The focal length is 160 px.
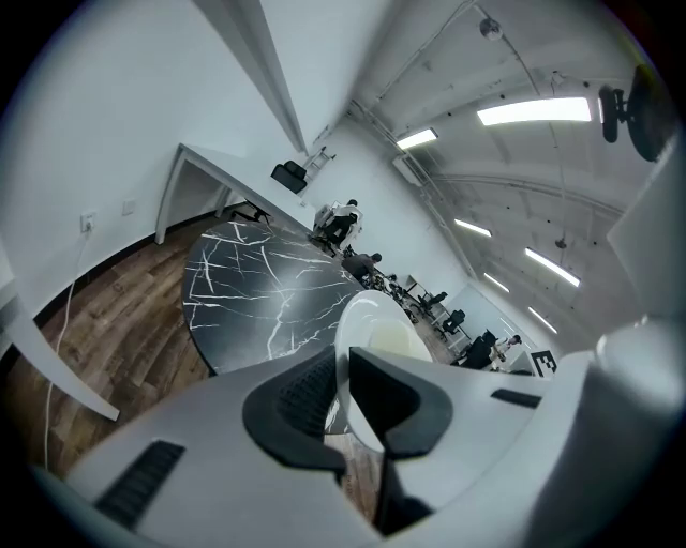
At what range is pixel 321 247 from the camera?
3.245 meters

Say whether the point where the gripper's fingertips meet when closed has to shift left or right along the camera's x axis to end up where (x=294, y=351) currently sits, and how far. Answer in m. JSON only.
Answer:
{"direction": "left", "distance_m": 0.103}

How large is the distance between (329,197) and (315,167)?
2.906 feet

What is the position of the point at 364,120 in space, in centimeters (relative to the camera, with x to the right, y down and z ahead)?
(56.3, -377.2, 321.4)

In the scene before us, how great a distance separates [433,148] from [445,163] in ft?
1.562

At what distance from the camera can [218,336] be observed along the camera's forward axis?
20.9 cm

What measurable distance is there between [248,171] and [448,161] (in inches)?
162.89

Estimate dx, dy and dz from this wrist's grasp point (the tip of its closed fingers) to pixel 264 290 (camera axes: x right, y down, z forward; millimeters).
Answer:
(-196, -2, 254)

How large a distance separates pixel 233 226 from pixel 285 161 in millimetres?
3079

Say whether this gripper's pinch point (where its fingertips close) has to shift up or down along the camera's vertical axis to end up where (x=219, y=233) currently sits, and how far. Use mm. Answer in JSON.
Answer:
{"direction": "up", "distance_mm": 153}

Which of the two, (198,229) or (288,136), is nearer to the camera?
(198,229)

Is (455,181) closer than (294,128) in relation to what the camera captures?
No

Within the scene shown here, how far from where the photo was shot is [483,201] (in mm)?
3280

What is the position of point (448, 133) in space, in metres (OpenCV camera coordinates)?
(2.029, -2.618, 2.218)

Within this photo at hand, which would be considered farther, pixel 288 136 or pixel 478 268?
pixel 478 268

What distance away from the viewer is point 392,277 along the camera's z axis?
551.6 cm

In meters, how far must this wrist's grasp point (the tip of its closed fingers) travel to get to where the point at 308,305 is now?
0.347

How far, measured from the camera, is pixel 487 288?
4902 mm

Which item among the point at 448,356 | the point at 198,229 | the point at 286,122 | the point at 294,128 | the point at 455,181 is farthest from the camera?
the point at 448,356

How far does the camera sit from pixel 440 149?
110.99 inches

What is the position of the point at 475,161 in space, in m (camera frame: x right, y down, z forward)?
(2.629, -2.154, 2.310)

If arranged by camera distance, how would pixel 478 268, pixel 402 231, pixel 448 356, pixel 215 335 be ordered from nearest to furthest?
pixel 215 335, pixel 448 356, pixel 402 231, pixel 478 268

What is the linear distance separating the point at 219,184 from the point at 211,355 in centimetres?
177.0

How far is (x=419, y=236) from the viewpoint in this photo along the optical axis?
5.072 m

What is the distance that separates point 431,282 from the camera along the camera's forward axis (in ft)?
19.302

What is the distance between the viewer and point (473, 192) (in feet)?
10.969

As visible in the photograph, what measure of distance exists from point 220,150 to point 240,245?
1.237m
